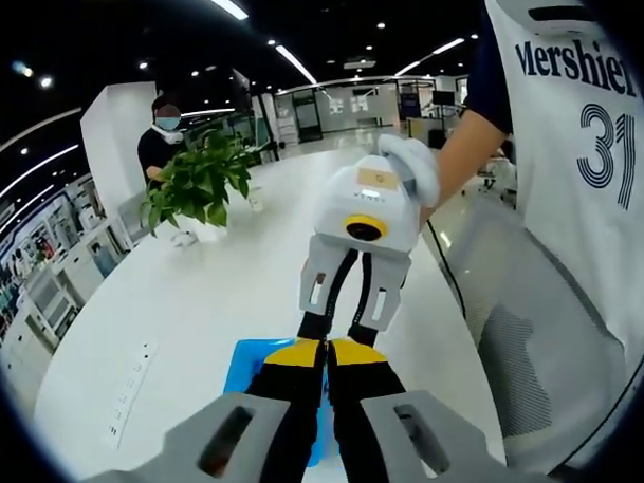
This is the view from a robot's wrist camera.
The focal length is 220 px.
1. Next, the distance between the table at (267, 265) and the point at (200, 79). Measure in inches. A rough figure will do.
183in.
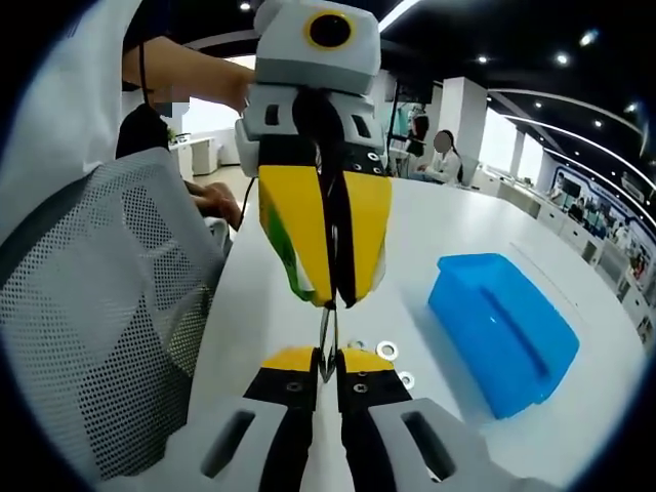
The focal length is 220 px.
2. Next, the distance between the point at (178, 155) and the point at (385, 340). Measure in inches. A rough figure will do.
135in.
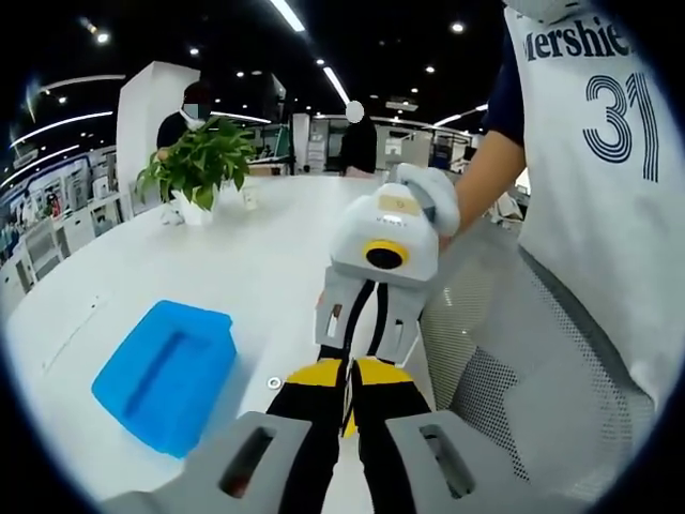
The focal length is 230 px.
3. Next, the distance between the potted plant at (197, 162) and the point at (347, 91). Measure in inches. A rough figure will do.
206in.
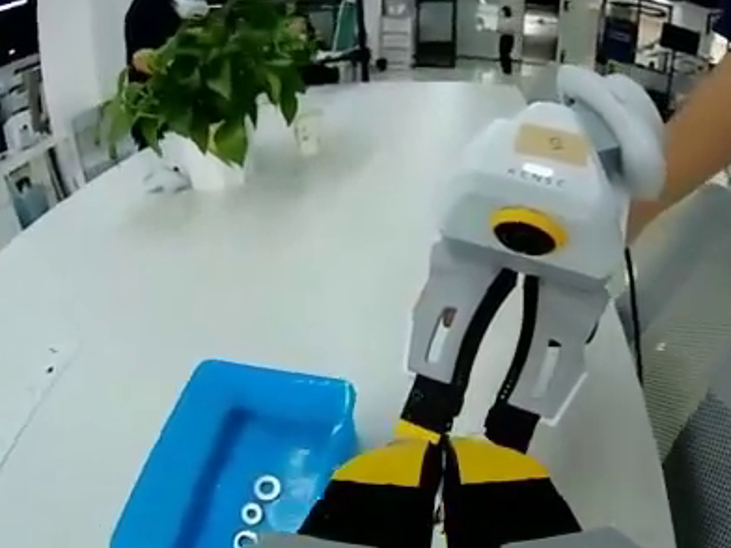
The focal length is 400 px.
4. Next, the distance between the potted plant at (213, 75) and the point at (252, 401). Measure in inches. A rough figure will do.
18in.
